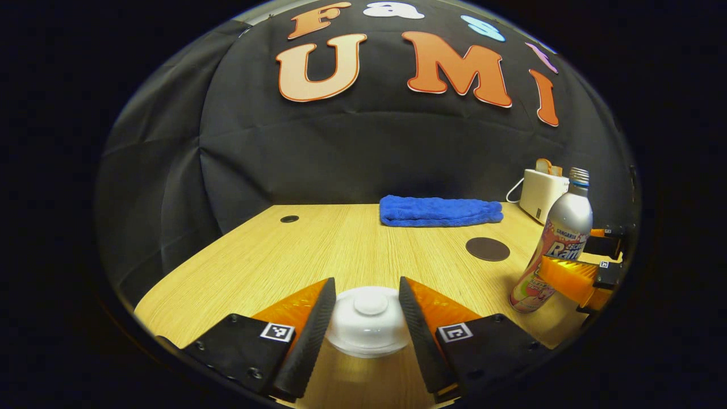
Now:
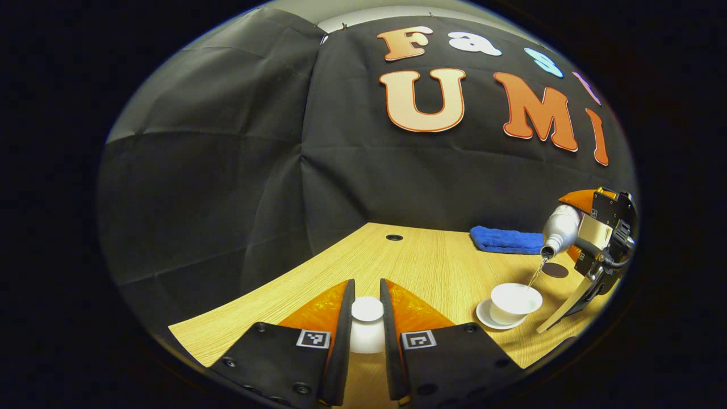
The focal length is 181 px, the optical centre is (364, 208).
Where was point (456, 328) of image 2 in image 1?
on the gripper
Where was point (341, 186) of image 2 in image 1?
[237, 171]
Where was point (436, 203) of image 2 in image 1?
[334, 175]
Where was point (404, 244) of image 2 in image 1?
[296, 226]
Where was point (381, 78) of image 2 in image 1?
[278, 56]
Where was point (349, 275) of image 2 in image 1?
[219, 268]
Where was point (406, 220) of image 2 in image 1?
[310, 198]
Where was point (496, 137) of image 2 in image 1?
[399, 94]
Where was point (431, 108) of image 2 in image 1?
[324, 75]
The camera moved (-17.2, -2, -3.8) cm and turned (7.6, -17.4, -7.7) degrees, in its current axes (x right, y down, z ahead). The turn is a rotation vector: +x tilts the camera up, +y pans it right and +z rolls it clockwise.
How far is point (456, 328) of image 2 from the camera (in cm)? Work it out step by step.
Same point in image 1: it moves with the camera, so can't triangulate
Estimated depth ≈ 6.1 cm
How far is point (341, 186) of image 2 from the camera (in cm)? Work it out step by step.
Same point in image 1: (237, 171)
Lens distortion: too large to triangulate
Estimated depth ≈ 70.8 cm
